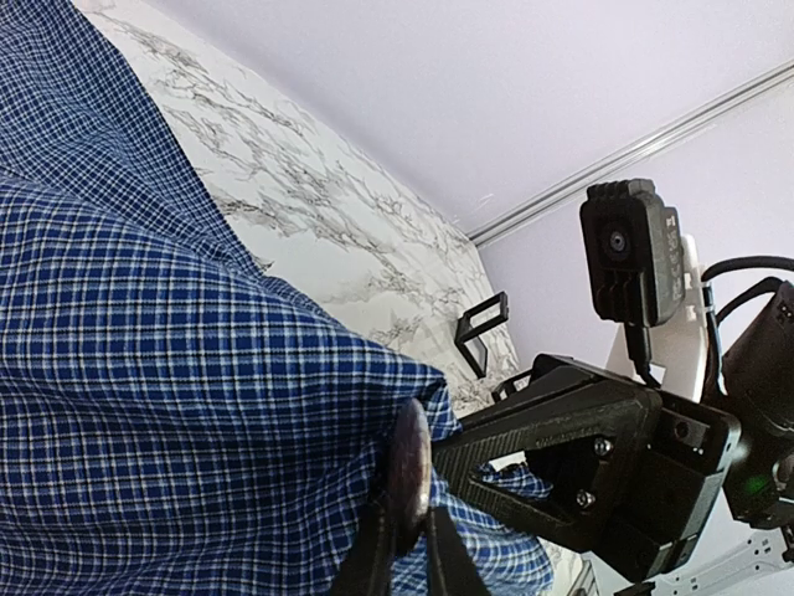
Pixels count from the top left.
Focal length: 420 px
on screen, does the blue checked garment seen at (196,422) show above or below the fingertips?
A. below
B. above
B.
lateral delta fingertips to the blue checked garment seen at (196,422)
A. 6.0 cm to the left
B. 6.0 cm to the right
A.
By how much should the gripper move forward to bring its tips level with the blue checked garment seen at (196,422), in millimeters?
19 mm
